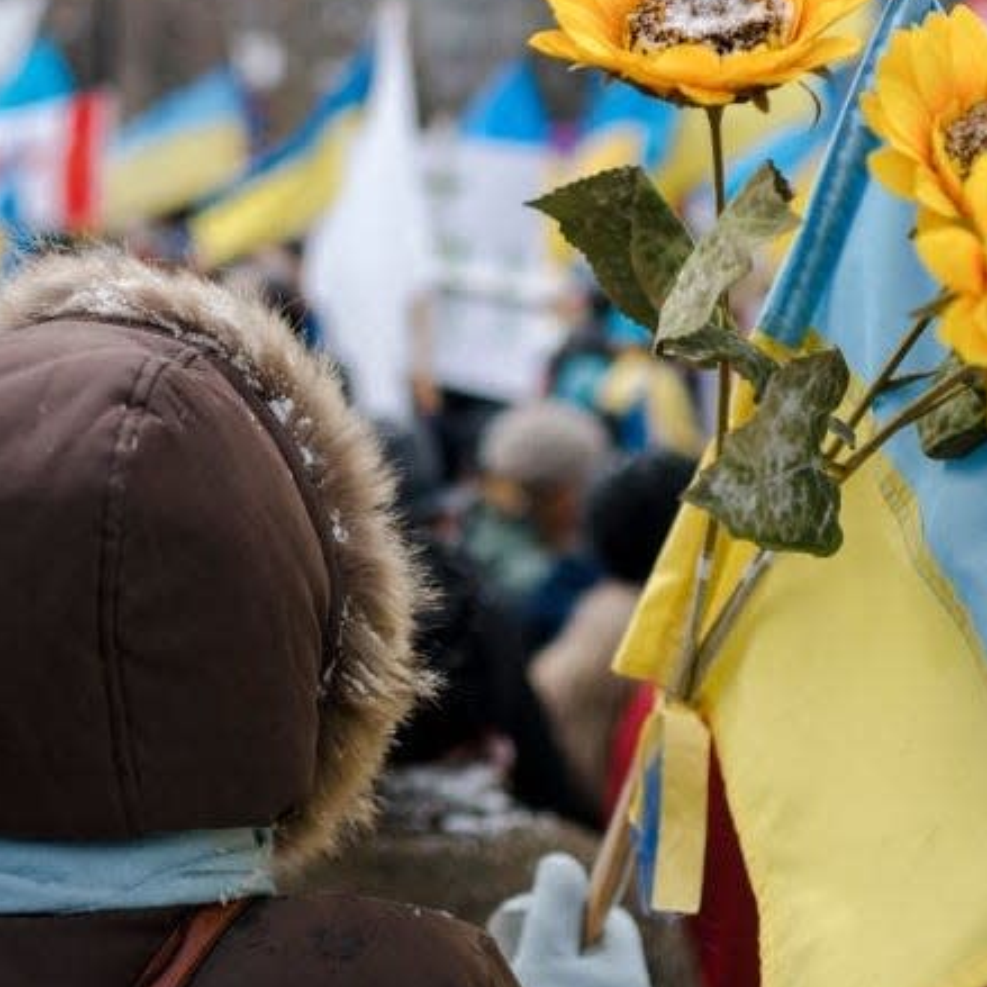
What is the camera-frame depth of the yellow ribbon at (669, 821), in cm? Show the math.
Opposite edges: (677, 703), (666, 913)
True size across the line of sight ≈ 20.2 cm
Size in pixels = √((677 − 666)² + (913 − 703)²) = 210 px
Focal length ≈ 2040 px
Depth = focal length × true size ÷ size in pixels = 2040 × 20.2 ÷ 210 = 196.2 cm
